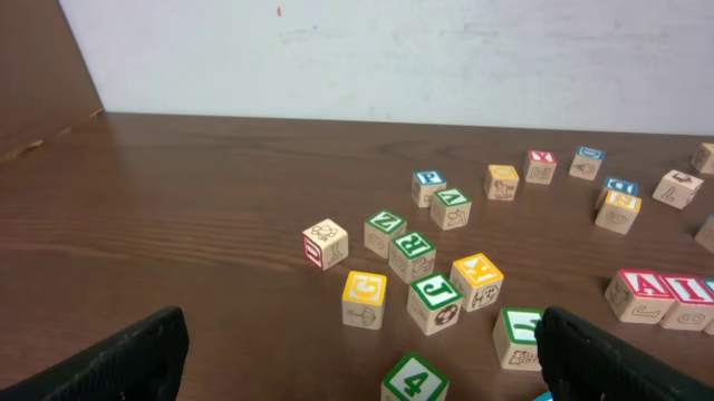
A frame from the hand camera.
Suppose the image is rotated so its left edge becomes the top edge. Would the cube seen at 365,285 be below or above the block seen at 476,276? Above
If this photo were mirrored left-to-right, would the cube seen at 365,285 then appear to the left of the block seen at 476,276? No
